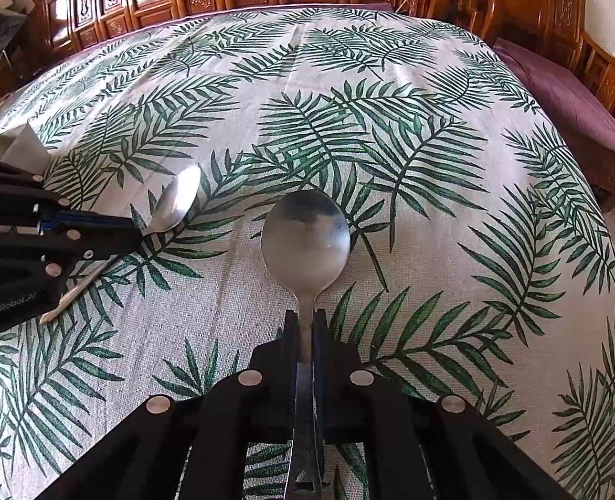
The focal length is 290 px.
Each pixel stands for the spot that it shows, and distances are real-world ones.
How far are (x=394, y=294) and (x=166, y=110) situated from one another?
24.6 cm

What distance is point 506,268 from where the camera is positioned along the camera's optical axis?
0.459 ft

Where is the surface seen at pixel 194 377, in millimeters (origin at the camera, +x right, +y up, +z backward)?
(-51, -58, -118)

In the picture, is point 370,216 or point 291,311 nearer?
point 291,311

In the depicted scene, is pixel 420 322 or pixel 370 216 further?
pixel 370 216

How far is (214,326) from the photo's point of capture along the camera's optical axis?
13.0cm

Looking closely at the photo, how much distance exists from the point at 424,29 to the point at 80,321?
55.0 cm

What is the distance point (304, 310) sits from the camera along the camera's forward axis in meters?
0.130

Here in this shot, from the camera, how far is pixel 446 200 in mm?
165

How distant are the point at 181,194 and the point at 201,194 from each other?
13 millimetres

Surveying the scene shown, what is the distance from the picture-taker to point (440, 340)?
123 mm

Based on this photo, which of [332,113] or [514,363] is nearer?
[514,363]

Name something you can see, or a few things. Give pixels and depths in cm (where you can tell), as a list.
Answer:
- larger round-bowled steel spoon [304,232]: 14.0 cm
- purple cushion [565,93]

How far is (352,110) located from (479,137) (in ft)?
0.352

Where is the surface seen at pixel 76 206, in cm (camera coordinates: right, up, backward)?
(-17.9, 3.4, -17.5)

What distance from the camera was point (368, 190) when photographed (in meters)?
0.169

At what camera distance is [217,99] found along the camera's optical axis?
232mm

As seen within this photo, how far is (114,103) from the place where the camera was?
0.252m
